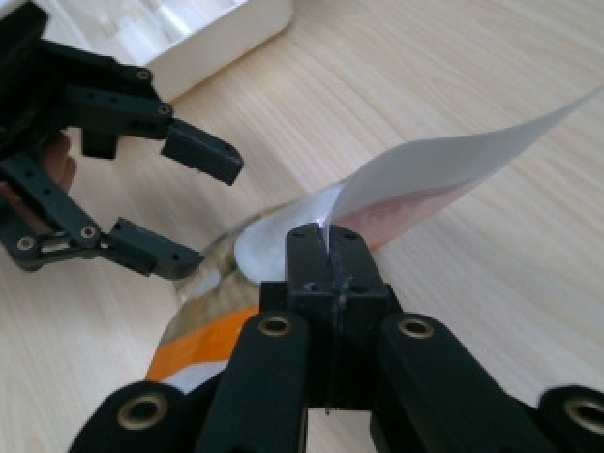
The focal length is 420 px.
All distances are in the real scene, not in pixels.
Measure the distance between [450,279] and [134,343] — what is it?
0.628 ft

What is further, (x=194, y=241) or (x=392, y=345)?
(x=194, y=241)

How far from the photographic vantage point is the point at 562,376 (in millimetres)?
215

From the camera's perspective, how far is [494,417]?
0.174 ft

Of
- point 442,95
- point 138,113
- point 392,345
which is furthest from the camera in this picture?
point 442,95

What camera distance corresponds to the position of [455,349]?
0.218 ft

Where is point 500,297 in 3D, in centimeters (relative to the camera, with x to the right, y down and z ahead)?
(10.8, 3.9, 23.5)

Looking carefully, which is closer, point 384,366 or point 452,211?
point 384,366

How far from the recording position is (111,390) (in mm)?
242

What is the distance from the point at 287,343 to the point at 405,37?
32.1 centimetres

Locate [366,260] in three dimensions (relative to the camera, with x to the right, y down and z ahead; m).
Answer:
(0.014, 0.007, 0.092)

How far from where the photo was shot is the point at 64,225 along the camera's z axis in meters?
0.168

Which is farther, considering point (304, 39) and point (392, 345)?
point (304, 39)

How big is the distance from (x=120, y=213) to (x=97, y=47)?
0.186 m

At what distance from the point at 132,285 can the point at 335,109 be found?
0.617ft

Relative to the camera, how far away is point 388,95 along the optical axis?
0.308m

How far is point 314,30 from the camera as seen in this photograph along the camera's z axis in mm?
350

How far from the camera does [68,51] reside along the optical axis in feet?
0.661

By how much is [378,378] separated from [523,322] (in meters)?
0.186

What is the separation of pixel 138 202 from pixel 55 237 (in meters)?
0.138

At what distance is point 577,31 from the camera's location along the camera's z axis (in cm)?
30.8

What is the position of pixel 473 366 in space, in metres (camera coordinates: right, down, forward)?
(0.025, 0.020, 0.062)

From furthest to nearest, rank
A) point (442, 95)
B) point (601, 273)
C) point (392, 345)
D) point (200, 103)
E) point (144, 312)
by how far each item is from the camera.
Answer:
point (200, 103) → point (442, 95) → point (144, 312) → point (601, 273) → point (392, 345)
